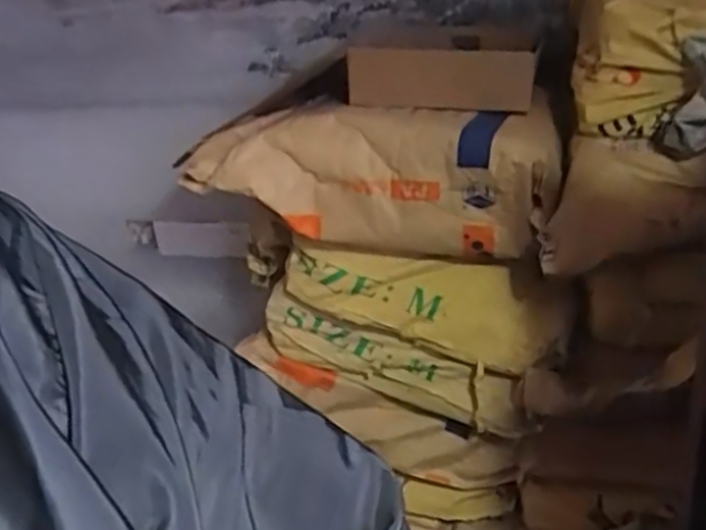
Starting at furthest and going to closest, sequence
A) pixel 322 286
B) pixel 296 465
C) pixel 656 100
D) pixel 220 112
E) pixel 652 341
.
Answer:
pixel 220 112 → pixel 322 286 → pixel 652 341 → pixel 656 100 → pixel 296 465

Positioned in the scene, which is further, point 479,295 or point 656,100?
point 479,295

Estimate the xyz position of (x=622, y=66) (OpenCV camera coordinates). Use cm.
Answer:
(34.1, -25.1, 91.1)

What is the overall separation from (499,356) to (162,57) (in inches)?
46.35

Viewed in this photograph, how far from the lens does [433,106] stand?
110.2 centimetres

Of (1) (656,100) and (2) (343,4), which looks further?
(2) (343,4)

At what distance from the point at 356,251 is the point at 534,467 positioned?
45.0 centimetres

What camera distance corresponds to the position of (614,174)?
965 millimetres

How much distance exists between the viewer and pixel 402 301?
1.116 m

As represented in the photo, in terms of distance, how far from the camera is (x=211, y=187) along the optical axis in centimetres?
107.4

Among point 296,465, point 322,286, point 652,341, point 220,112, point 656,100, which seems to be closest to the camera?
point 296,465

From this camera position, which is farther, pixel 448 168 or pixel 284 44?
pixel 284 44

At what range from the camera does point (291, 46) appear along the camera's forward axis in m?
1.533

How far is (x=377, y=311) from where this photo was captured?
3.692ft

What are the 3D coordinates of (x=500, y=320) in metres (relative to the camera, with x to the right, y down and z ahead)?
(0.215, 0.081, 1.052)

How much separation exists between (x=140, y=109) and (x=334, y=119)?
948 mm

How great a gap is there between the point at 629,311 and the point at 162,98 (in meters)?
1.282

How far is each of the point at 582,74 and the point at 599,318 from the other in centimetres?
34.1

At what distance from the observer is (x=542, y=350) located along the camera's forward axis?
1.016 m

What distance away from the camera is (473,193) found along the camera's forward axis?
0.979 metres

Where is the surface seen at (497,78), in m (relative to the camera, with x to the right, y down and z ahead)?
(0.206, -0.265, 1.031)

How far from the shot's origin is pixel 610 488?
119.7 cm

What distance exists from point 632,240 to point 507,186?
0.181 m
